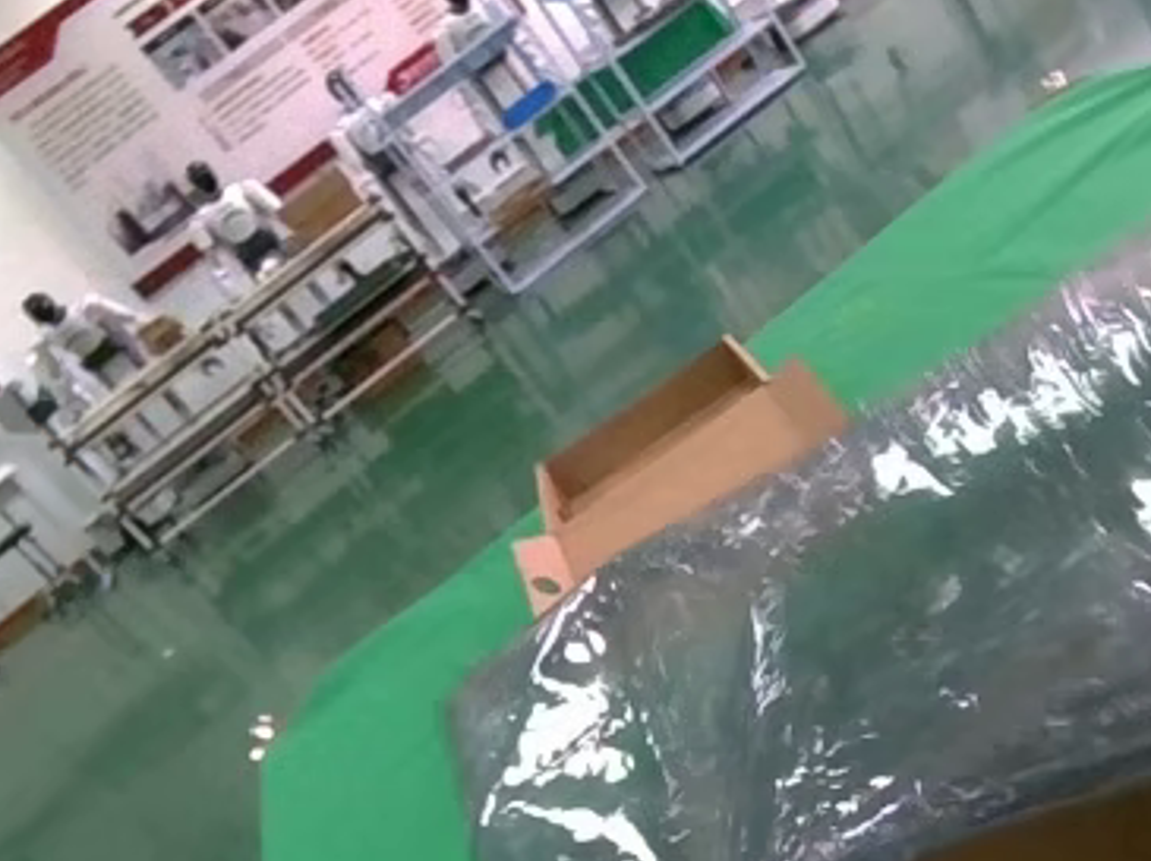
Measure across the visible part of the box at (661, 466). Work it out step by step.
Actual size ≈ 29.5 cm
Edge pixels: (518, 562), (806, 370)
Apparent size = √((806 − 518)² + (562 − 370)²) = 346 px
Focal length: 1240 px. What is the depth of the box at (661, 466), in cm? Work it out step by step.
Distance from the camera = focal length × actual size ÷ apparent size = 1240 × 29.5 ÷ 346 = 105.7 cm
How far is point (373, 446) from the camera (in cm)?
604.2
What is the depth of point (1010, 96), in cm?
450.3
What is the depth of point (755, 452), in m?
1.06
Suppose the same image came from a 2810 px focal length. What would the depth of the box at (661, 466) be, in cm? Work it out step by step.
Distance from the camera = focal length × actual size ÷ apparent size = 2810 × 29.5 ÷ 346 = 239.6 cm
